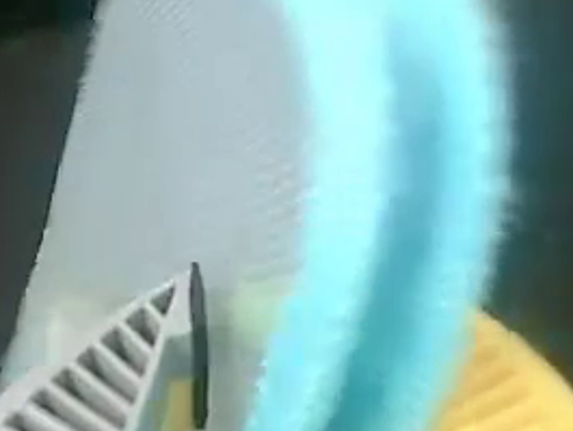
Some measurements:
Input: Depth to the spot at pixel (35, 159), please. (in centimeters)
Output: 41.8 cm
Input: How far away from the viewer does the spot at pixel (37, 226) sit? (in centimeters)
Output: 38.8 cm
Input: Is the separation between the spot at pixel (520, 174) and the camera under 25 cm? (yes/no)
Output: no
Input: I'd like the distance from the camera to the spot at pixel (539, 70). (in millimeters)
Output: 428 mm
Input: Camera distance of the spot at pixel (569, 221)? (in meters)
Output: 0.363 m
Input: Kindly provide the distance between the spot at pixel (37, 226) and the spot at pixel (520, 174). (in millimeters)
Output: 190 mm
